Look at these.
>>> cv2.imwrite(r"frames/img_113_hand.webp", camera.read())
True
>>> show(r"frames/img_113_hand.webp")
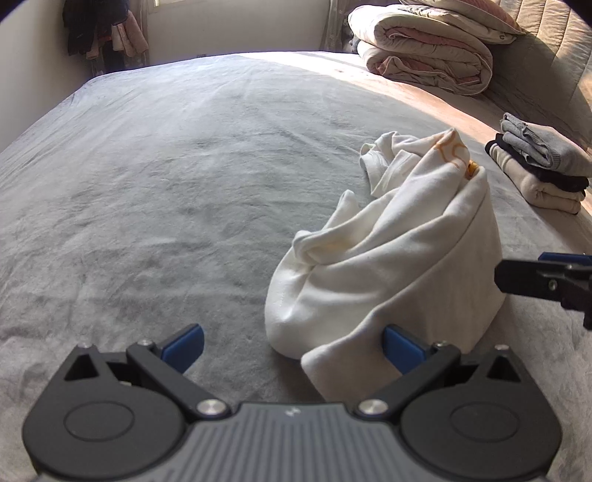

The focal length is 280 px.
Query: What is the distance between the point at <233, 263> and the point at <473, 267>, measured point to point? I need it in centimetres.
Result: 19.9
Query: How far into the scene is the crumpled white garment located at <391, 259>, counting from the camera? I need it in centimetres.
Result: 15.4
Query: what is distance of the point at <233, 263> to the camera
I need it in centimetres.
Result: 23.7
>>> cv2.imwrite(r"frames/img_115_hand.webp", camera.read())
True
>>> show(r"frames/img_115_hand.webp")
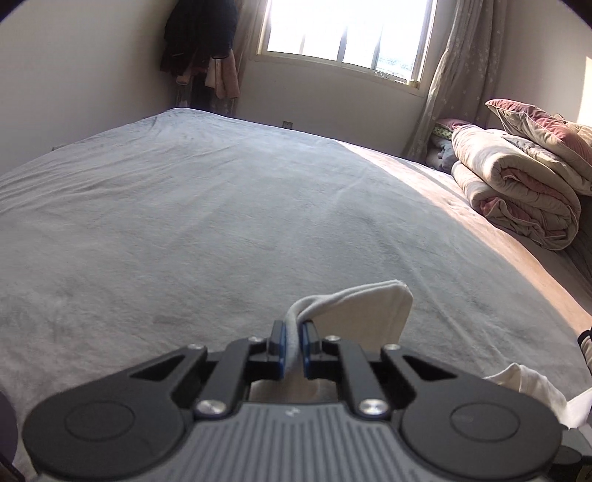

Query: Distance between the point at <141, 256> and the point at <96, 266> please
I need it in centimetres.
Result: 6.6
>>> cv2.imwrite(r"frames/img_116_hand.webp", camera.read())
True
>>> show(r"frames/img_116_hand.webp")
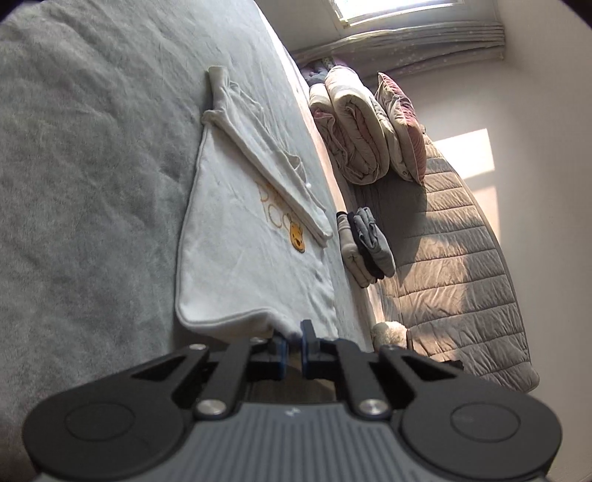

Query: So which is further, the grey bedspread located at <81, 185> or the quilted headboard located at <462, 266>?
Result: quilted headboard
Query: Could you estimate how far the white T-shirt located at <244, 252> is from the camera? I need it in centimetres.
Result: 26.5
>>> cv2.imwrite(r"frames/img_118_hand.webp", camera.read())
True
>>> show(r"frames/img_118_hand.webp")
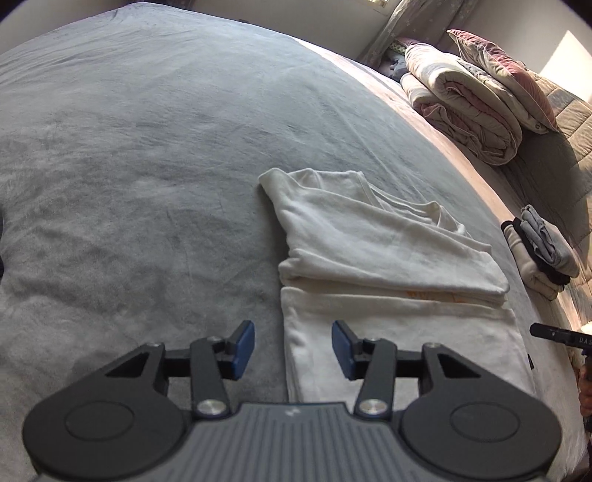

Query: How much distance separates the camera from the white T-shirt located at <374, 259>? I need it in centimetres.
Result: 25.3
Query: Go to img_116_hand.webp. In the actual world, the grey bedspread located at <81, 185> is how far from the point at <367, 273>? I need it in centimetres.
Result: 76.3
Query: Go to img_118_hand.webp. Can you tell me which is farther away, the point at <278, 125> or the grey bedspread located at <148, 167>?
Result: point at <278, 125>
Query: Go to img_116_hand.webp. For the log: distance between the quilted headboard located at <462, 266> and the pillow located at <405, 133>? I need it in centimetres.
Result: 67.1
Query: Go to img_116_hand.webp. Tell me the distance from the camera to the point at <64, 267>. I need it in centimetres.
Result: 10.0
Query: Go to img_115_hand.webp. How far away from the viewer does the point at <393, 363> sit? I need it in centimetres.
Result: 8.3
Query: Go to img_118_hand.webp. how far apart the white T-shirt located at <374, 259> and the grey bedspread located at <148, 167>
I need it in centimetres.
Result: 23.7
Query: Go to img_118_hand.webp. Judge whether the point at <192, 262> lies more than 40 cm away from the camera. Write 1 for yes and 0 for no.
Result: 0
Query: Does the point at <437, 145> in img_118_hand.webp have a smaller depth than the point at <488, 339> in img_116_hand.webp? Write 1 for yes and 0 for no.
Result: 1
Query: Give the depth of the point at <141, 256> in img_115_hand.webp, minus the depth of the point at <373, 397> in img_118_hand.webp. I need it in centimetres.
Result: 26.3
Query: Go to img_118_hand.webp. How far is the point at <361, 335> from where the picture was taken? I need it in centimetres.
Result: 21.3
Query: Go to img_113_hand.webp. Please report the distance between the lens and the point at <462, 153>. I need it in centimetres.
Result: 19.6
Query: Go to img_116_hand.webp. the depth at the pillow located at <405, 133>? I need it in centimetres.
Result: 113.2
